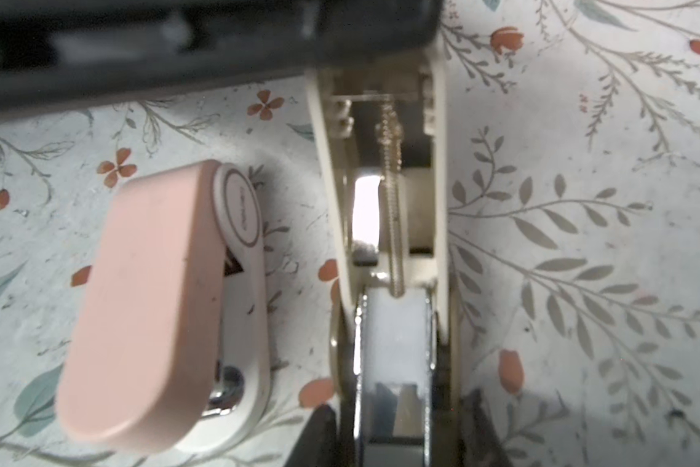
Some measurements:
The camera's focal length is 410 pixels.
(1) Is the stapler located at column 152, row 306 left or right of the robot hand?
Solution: Hmm, left.
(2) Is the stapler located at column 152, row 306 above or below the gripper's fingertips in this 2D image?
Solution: In the 2D image, the stapler located at column 152, row 306 is above the gripper's fingertips.
